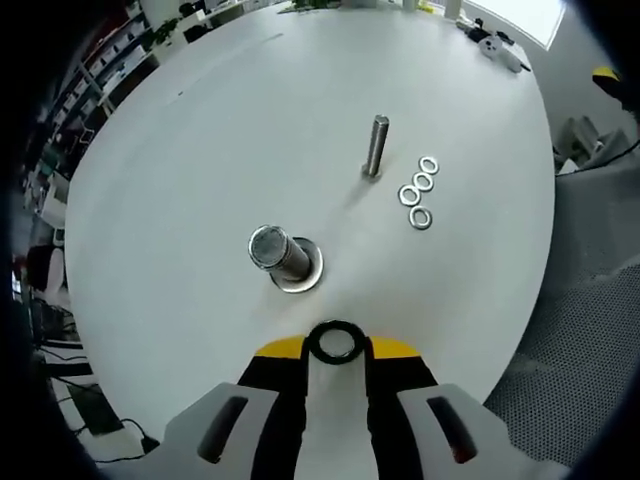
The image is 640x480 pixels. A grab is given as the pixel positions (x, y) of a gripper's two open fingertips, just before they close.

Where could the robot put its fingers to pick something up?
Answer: [[257, 305], [319, 217]]

